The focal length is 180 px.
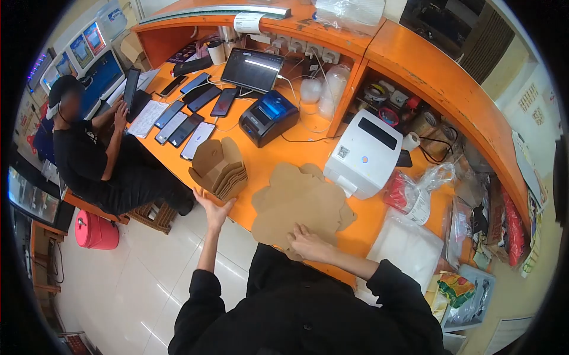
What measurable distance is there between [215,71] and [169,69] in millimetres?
405

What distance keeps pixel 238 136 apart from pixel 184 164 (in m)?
0.224

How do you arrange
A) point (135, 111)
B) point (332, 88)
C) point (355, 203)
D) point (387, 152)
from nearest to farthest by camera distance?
point (387, 152) < point (332, 88) < point (355, 203) < point (135, 111)

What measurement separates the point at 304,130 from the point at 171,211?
1241mm

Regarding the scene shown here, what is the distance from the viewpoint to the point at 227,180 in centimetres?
39.3

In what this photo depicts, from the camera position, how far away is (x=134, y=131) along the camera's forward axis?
2.003ft

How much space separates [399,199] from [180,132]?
84.5 cm

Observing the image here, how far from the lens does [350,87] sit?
0.411 m

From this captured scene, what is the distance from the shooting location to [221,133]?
62.6cm

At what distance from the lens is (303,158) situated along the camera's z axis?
0.628 m

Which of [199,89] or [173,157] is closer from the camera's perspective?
[173,157]

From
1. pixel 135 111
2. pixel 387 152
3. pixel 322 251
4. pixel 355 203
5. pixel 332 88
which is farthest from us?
pixel 135 111

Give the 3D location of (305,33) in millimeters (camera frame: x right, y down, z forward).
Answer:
(36, -325, 306)

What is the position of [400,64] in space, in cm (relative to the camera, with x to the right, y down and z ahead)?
(22.6, -23.6, 26.4)

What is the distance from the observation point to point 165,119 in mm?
652

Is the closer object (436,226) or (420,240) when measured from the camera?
(420,240)

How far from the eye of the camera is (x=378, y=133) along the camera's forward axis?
0.475m

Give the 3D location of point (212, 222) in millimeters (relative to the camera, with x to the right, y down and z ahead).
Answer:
(-201, 112, 440)

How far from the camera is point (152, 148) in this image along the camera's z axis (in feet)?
1.944

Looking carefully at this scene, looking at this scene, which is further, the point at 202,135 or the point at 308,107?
the point at 308,107

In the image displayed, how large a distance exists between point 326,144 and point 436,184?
1.385 feet

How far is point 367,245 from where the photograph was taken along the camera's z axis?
1.645ft

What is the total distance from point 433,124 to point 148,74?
1.655 metres
